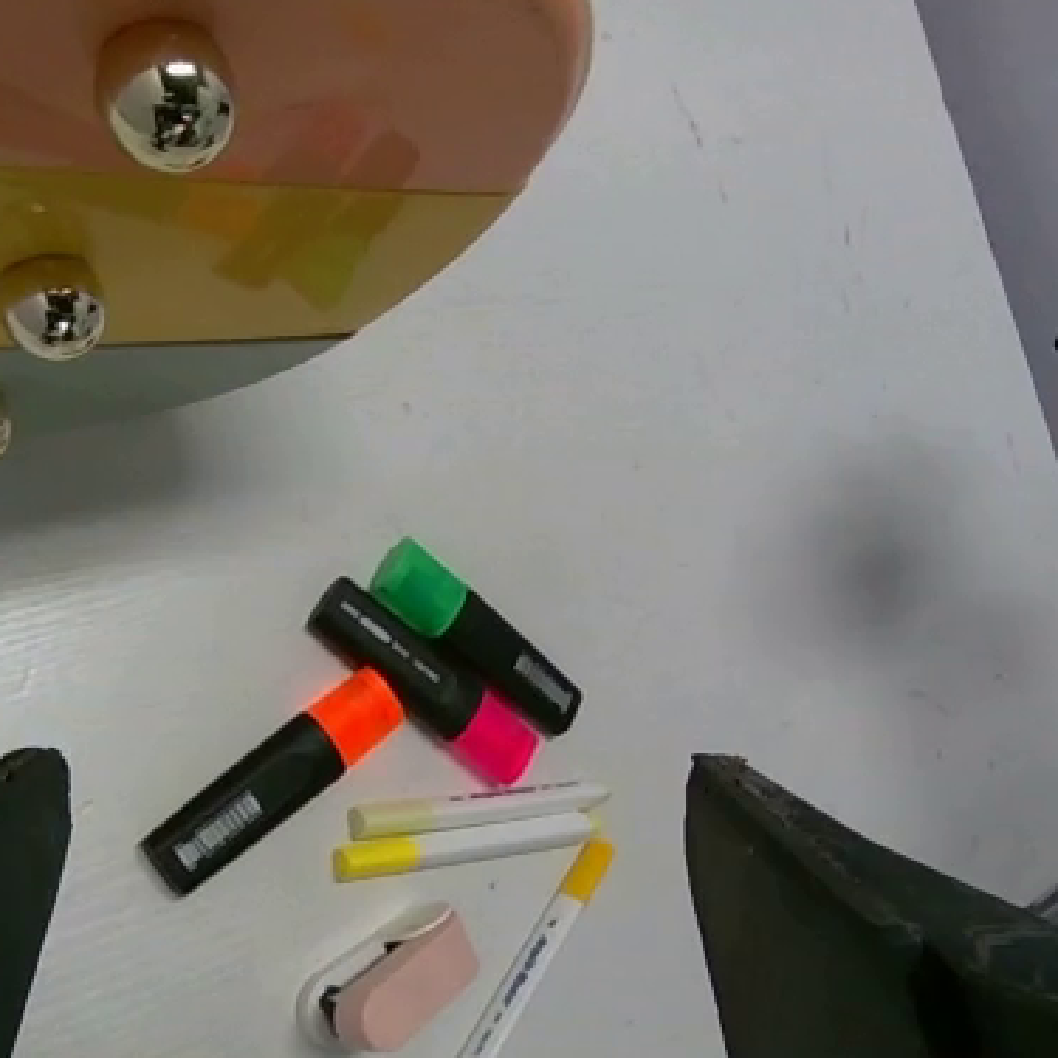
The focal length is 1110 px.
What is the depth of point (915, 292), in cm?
68.3
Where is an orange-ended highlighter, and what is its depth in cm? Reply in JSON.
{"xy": [359, 712], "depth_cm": 40.5}
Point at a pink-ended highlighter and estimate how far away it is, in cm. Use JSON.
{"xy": [441, 695], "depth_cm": 42.6}
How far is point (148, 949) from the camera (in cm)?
36.5
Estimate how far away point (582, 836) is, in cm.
46.5
